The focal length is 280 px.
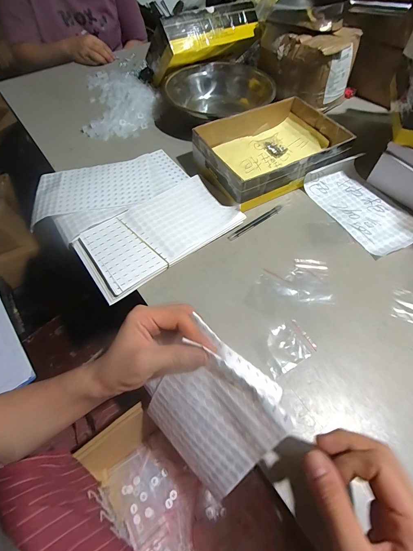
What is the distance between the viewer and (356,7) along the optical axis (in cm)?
49.9

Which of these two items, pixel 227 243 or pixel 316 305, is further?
pixel 227 243

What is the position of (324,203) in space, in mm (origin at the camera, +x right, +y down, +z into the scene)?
(215, -135, 488)

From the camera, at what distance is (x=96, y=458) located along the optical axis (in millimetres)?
401

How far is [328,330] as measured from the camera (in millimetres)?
372

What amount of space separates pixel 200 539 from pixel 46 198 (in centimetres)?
55.8

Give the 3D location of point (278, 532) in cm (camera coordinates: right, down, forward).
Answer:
(9.3, 32.6, 39.9)

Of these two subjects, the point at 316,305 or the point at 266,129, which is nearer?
the point at 316,305

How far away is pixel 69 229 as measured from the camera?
17.80 inches

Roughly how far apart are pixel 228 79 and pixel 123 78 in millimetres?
305

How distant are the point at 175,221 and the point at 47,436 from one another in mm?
320

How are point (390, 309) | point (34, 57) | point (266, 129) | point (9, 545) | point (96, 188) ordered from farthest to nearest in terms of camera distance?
point (34, 57), point (266, 129), point (96, 188), point (390, 309), point (9, 545)

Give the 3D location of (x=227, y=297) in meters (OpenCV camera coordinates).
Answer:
(0.029, 0.027, 0.398)

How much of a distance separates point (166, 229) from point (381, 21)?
645mm

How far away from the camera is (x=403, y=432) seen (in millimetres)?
327

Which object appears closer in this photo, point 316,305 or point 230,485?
point 230,485

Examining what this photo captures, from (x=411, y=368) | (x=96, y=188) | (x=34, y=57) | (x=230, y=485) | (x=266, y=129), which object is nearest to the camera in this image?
(x=230, y=485)

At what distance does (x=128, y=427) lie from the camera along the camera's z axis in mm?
396

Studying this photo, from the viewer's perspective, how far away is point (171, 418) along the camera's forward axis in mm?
347

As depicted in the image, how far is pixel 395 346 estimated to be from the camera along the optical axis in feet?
1.21

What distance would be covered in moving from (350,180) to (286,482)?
486 mm

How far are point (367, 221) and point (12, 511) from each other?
0.56 metres

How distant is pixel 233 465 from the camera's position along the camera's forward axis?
31.1cm
